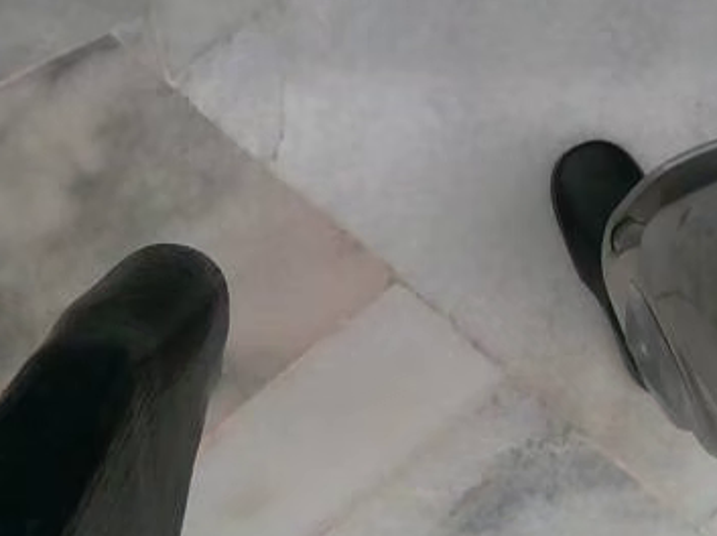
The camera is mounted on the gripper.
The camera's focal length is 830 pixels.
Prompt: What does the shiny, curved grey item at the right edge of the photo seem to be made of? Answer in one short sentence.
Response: It seems to be made of metal.

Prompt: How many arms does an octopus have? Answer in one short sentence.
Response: An octopus has eight arms.

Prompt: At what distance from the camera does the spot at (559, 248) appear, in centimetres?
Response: ~58.5cm.

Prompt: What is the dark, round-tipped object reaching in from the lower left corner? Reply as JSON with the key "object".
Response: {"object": "gripper finger"}

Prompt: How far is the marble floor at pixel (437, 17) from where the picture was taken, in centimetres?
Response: ~57.4cm.

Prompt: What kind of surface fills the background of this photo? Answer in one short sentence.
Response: It is a pale stone surface that looks like marble tiles or slabs.

